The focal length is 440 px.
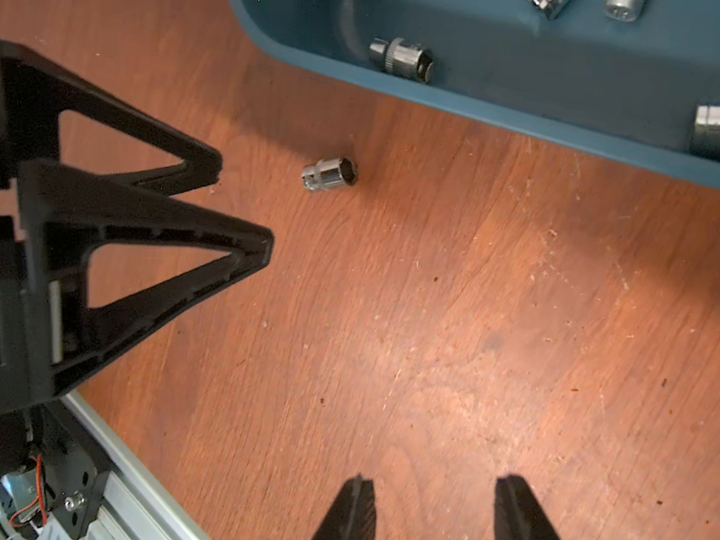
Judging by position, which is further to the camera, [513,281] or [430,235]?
[430,235]

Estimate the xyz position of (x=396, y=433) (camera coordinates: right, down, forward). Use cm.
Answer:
(2.0, 7.7, 22.8)

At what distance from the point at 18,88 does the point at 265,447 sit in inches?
7.87

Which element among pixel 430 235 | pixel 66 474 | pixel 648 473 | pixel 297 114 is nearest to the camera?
pixel 648 473

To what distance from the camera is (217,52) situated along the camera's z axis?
28.7 centimetres

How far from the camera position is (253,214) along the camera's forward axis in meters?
0.28

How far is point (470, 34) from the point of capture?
19.0cm

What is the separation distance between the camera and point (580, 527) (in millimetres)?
177

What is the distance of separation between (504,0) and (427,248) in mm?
108

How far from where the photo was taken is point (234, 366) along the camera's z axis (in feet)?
0.96

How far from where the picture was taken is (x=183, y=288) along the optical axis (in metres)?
0.19

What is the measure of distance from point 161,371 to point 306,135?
188mm

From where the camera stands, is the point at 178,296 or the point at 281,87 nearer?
the point at 178,296

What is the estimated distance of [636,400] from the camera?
162 mm

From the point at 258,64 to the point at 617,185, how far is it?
0.682 ft

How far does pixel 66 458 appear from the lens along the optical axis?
15.11 inches

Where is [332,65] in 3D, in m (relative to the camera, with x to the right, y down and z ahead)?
(-0.009, -0.068, 0.159)

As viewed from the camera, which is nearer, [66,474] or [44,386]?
[44,386]

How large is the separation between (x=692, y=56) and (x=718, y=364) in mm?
107

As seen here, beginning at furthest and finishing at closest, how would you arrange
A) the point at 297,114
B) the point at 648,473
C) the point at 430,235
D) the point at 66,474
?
the point at 66,474 > the point at 297,114 > the point at 430,235 > the point at 648,473

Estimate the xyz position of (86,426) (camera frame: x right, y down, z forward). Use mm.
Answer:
(-203, 111, 388)

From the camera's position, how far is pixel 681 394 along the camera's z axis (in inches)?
5.98

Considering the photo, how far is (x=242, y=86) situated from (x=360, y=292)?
0.14 m
